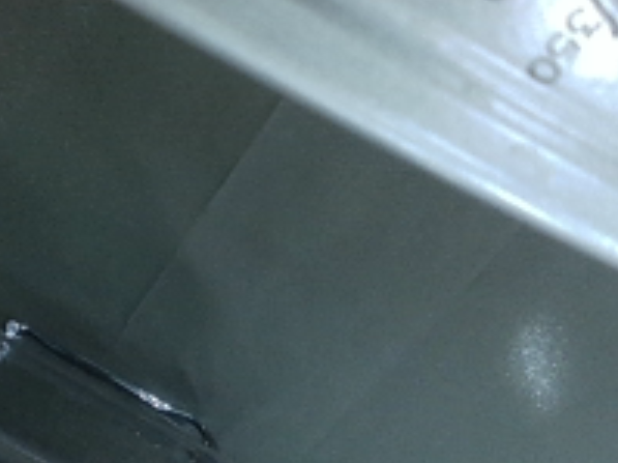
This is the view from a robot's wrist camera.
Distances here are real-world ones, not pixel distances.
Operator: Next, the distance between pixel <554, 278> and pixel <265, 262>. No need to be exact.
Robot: approximately 5 inches
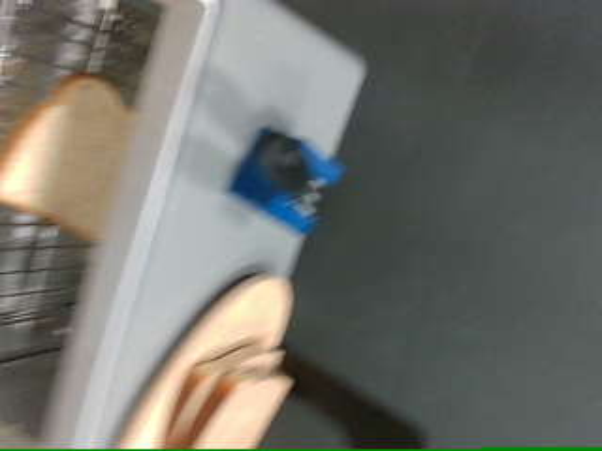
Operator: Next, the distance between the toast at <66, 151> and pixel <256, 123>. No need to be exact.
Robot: approximately 5 inches
